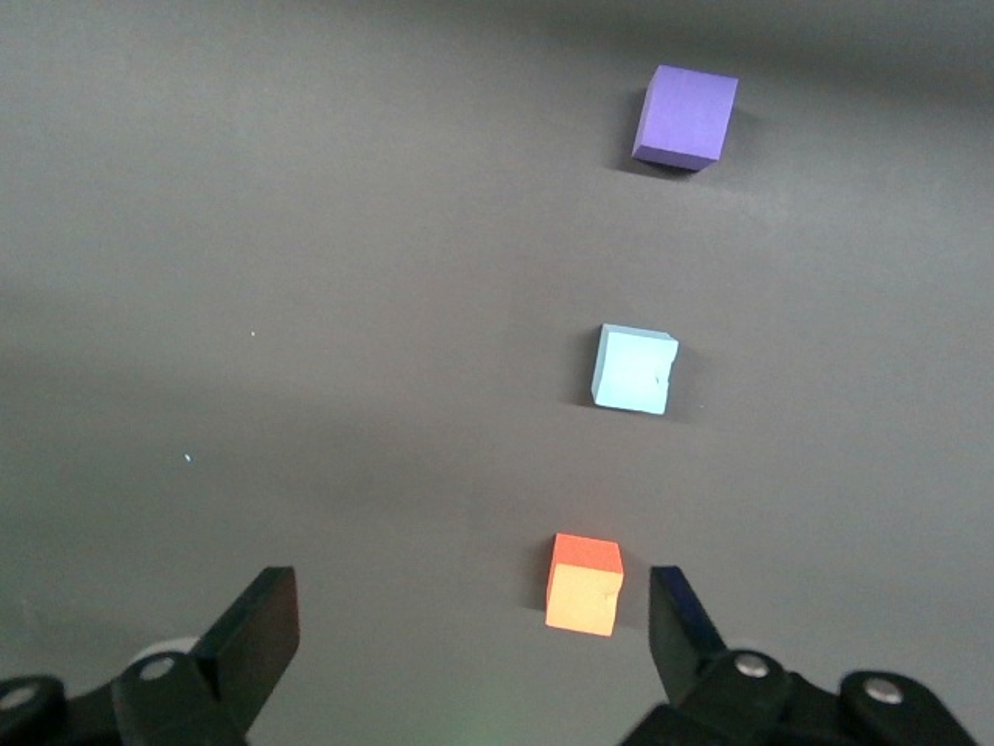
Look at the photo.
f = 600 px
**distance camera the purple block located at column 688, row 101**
Close to 18 inches.

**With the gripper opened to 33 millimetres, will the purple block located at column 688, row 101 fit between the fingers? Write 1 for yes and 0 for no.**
0

